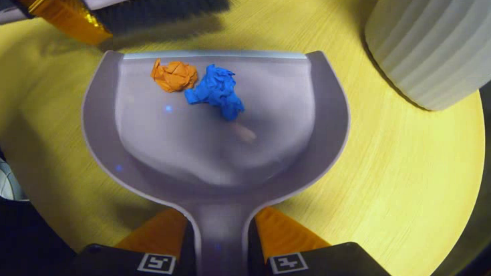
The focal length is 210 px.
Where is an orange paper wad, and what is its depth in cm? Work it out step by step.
Pixel: (174, 75)
Edge pixels: (150, 74), (197, 79)
Span in pixels = √((197 − 150)² + (79 − 74)²) = 47 px
True span ≈ 4.2 cm
Depth = focal length × true span ÷ span in pixels = 210 × 4.2 ÷ 47 = 18.8 cm
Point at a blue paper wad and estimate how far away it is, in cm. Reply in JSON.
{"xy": [213, 90], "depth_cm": 17.4}
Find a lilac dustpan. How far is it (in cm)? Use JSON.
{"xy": [220, 150], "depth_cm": 16.5}
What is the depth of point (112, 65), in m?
0.17
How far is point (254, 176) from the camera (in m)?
0.15
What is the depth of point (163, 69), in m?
0.18
